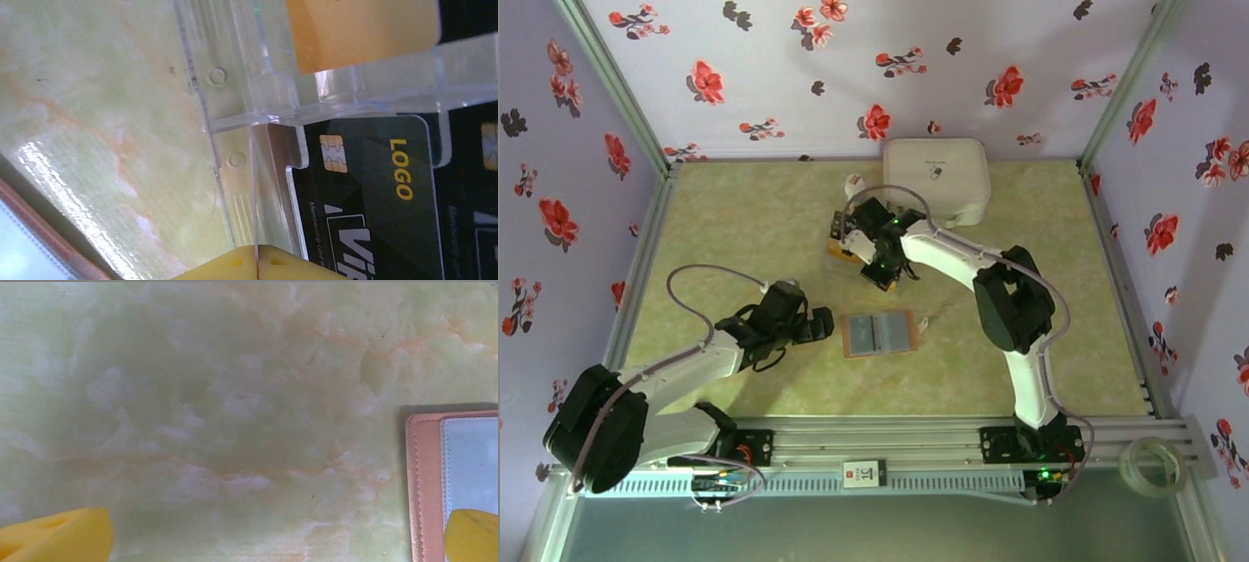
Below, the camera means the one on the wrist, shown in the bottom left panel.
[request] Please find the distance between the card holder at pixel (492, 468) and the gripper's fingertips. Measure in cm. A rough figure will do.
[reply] 12 cm
